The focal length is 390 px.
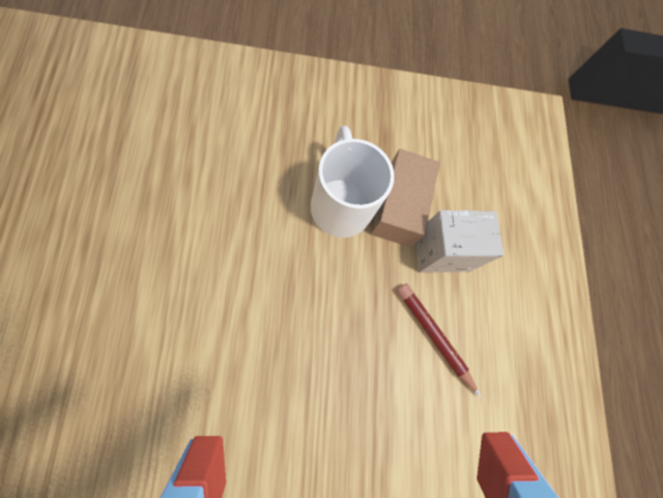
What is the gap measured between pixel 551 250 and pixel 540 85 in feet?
4.29

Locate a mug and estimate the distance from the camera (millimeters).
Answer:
[350,183], 494 millimeters

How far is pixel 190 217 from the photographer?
45.6 centimetres

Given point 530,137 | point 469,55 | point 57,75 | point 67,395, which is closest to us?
point 67,395

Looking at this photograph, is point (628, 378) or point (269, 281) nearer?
point (269, 281)

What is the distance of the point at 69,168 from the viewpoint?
1.482 feet

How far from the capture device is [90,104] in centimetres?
47.8

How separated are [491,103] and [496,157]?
0.292ft

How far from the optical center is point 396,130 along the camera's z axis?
532mm

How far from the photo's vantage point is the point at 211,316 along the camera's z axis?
42.8 centimetres

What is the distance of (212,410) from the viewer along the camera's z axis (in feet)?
1.32

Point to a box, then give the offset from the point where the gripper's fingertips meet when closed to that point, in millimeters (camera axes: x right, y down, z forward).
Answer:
(459, 242), offset (128, -76, 280)

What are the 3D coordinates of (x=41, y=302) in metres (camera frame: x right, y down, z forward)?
(-0.303, 0.056, 0.407)

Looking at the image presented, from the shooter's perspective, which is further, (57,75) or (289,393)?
(57,75)

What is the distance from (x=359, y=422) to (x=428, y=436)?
0.08 meters

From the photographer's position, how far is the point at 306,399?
0.42 meters

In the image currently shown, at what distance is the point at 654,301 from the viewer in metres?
1.32

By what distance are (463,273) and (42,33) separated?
0.61 metres

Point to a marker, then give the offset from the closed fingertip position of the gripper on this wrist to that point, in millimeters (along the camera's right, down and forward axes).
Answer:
(436, 335), offset (113, 29, 313)

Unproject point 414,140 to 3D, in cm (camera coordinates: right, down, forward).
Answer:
(11.4, -14.8, 53.1)
